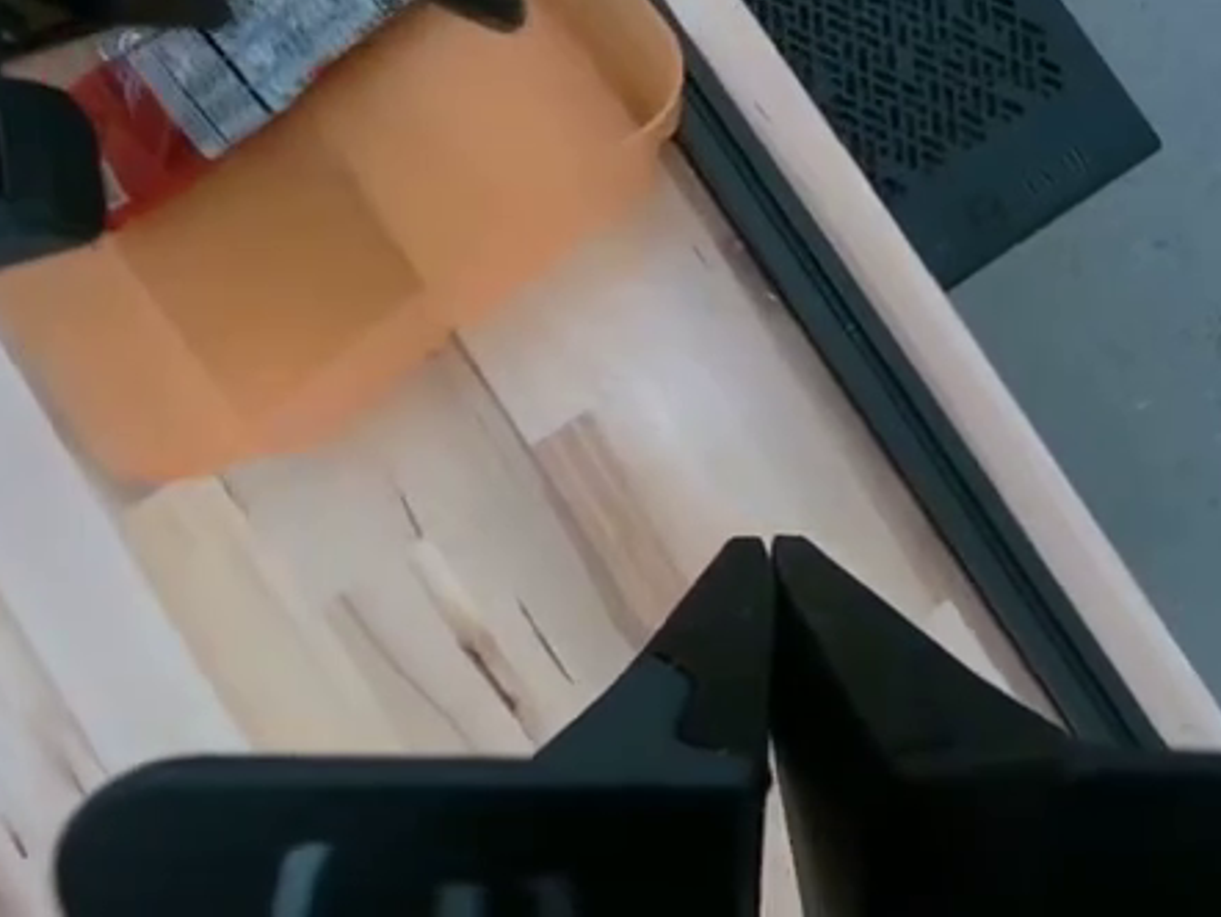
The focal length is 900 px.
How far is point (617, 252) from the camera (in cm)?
31.2
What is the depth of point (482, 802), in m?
0.03
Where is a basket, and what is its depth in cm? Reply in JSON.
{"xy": [335, 227], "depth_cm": 30.7}
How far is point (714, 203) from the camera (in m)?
0.31
